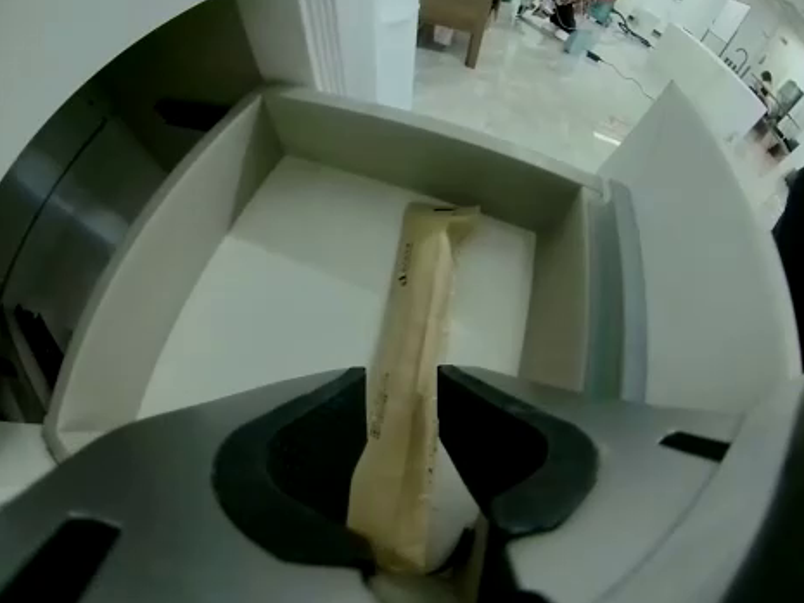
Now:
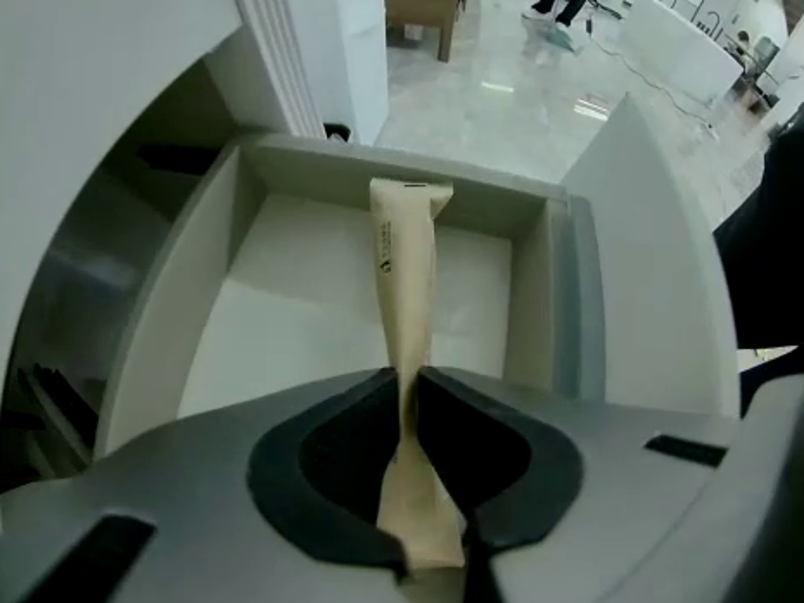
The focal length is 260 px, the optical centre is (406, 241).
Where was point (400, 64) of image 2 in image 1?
[427, 65]
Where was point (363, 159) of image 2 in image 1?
[391, 120]
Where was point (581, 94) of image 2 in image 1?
[604, 116]
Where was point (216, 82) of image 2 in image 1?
[247, 28]
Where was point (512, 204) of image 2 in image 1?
[542, 192]
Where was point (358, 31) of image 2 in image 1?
[390, 22]
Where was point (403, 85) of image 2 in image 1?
[428, 85]
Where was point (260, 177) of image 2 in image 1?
[278, 133]
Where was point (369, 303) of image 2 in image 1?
[378, 279]
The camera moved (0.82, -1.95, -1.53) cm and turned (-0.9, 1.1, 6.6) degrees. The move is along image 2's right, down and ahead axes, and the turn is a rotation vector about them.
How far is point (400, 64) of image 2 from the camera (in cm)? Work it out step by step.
Match in image 1: (427, 65)
Lens distortion: too large to triangulate
Depth ≈ 127.5 cm
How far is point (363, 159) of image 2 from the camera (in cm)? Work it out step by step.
Match in image 1: (391, 120)
Lens distortion: small
Corrected for the turn = (391, 120) rotated by (0.9, -1.1, -6.6) degrees = (372, 118)
Parallax in y = 118 − 159 = -41 px
Pixels from centre = 118 − 241 = -123 px
Depth = (focal length × move down − pixels from centre × move ahead) ÷ parallax = (260 × (-1.95) − (-123) × (-1.53)) ÷ (-41) = (-507 − 188.19) ÷ (-41) = -695.19 ÷ (-41) = 17.0 cm
